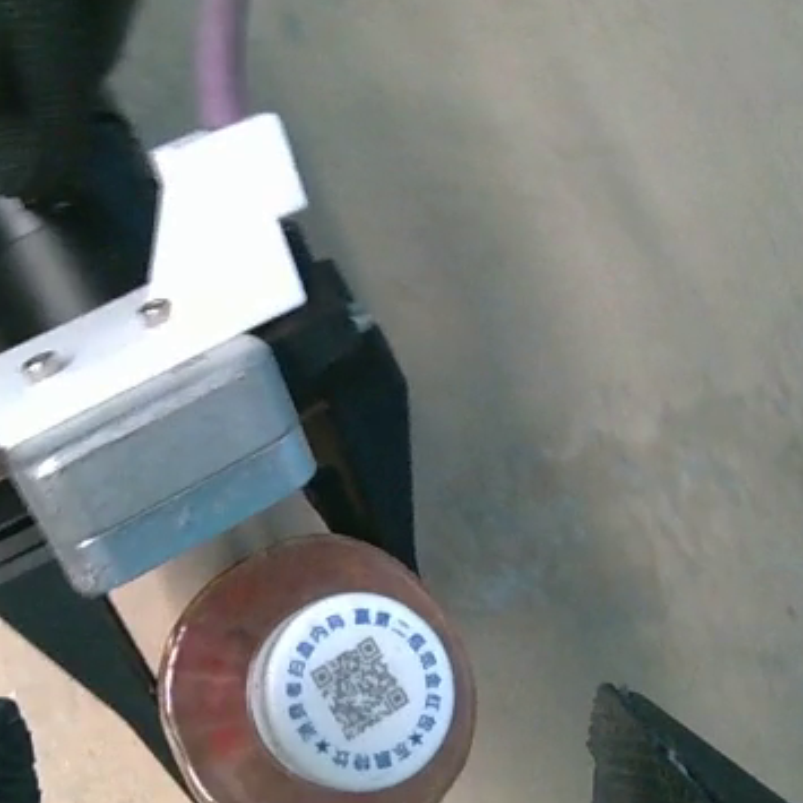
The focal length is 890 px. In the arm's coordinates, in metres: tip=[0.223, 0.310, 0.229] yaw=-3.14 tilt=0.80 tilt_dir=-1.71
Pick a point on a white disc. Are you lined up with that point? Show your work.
White disc: at (360, 684)
Spot straight below the gripper: (280, 734)
Error right in the image ~ 0.012 m
Error up in the image ~ 0.007 m
Image right, in the arm's axes = (cos(yaw), sin(yaw)) = (cos(-3.14), sin(-3.14)) = (-1.000, -0.002)
Image up, in the arm's axes = (-sin(yaw), cos(yaw)) = (0.002, -1.000)
Move = error right * image right + error up * image up = 0.012 * (-1.000, -0.002) + 0.007 * (0.002, -1.000) = (-0.012, -0.007) m
New position = tip + move = (0.223, 0.310) + (-0.012, -0.007) = (0.211, 0.303) m
Distance to move = sqrt((-0.012)**2 + (-0.007)**2) = 0.014 m
Lined up (within 0.02 m)? 0.014 < 0.02, so yes
